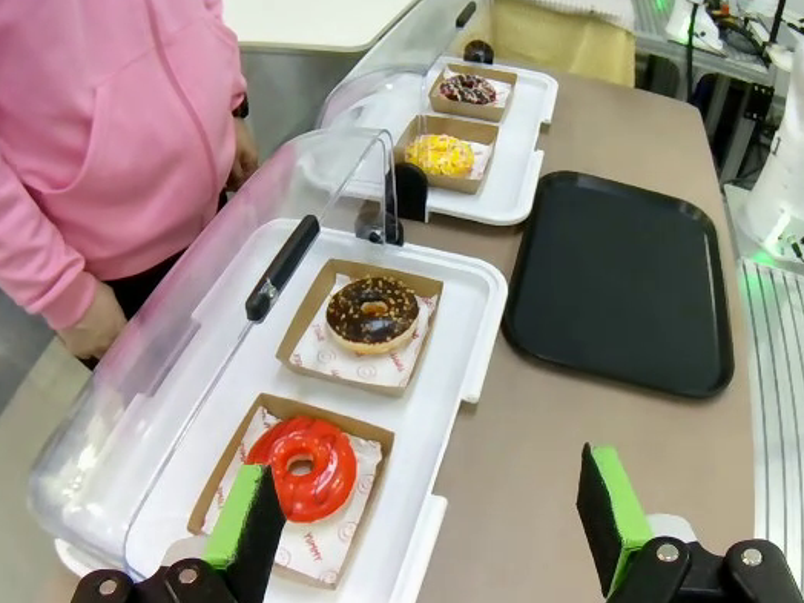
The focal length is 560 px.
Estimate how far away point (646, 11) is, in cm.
173.8
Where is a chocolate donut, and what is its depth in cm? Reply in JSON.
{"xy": [373, 312], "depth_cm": 55.8}
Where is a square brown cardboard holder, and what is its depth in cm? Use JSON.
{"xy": [424, 286], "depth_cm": 59.2}
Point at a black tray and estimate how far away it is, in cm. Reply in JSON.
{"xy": [619, 296], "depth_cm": 60.5}
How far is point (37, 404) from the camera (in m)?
1.48
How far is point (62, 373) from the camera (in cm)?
155.6
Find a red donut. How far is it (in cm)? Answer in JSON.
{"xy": [312, 496], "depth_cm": 41.6}
